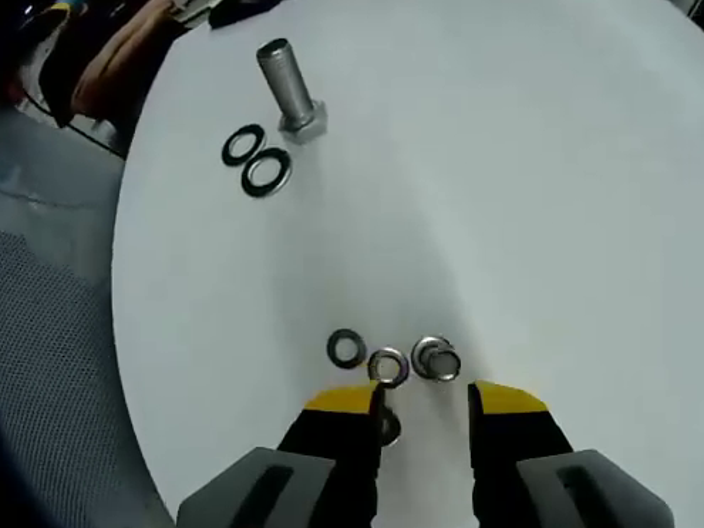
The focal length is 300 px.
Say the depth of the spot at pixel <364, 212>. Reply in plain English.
Roughly 16.0 cm from the viewpoint.
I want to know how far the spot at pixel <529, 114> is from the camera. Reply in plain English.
The spot at pixel <529, 114> sits about 15.8 cm away.
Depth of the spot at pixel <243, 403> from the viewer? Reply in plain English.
Close to 14.5 cm.
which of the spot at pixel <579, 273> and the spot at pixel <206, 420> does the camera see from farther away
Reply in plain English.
It would be the spot at pixel <206, 420>.
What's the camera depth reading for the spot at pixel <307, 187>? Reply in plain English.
Close to 17.3 cm.
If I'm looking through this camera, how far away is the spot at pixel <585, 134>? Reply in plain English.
Around 14.6 cm.
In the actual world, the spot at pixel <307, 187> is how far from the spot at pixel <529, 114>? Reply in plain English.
Somewhere around 15.4 cm.
